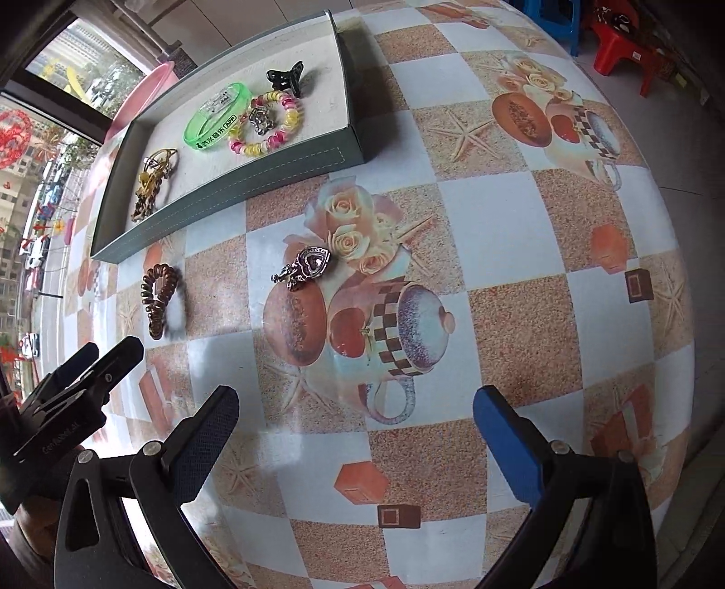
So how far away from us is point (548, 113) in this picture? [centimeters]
12.5
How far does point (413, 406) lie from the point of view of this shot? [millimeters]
138
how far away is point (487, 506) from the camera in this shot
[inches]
4.7
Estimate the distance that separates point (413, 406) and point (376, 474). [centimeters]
4.7
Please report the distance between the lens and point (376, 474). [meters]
0.138
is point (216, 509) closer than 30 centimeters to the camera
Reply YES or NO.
YES
